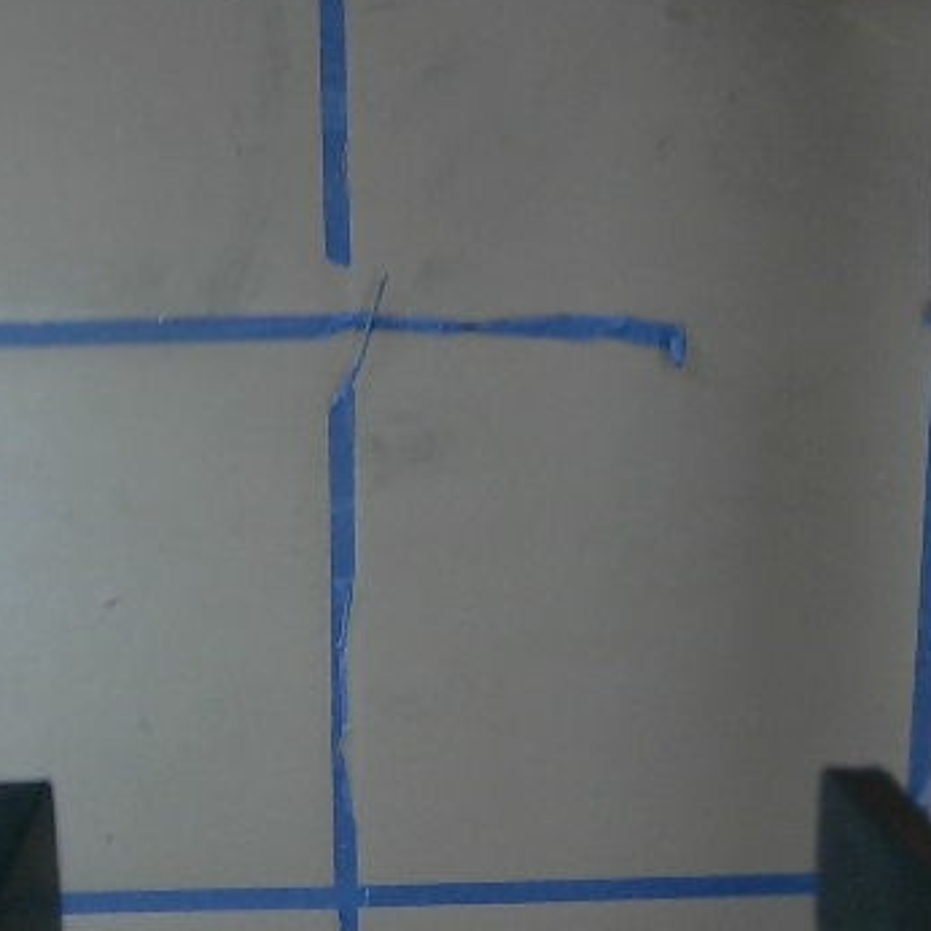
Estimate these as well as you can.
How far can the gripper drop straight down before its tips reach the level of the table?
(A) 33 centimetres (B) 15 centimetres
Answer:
A
